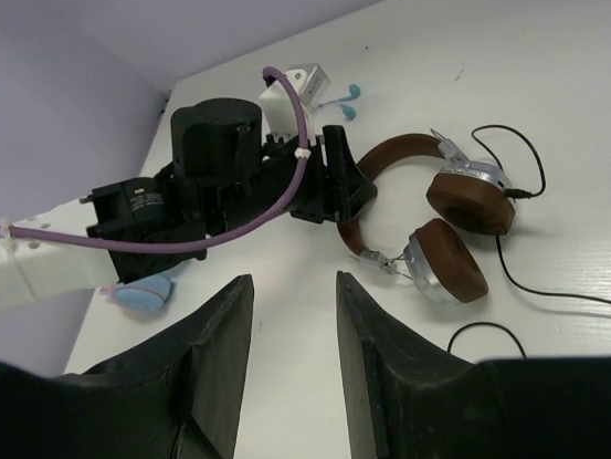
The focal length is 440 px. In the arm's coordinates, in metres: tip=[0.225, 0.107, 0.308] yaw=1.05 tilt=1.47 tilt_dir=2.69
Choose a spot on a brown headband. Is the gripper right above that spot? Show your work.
Brown headband: pixel (407, 145)
Spot straight below the gripper: (509, 408)
Error right in the image ≈ -0.035 m
Error up in the image ≈ 0.278 m
Image right, in the arm's axes = (cos(yaw), sin(yaw)) = (cos(1.05), sin(1.05)) = (0.498, 0.867)
Image up, in the arm's axes = (-sin(yaw), cos(yaw)) = (-0.867, 0.498)
Move = error right × image right + error up × image up = -0.035 × (0.498, 0.867) + 0.278 × (-0.867, 0.498) = (-0.258, 0.108) m
New position = tip + move = (0.225, 0.107) + (-0.258, 0.108) = (-0.033, 0.215) m
Distance to move = √((-0.258)² + 0.108²) = 0.280 m
Lined up (within 0.02 m)? 0.280 ≥ 0.02, so no
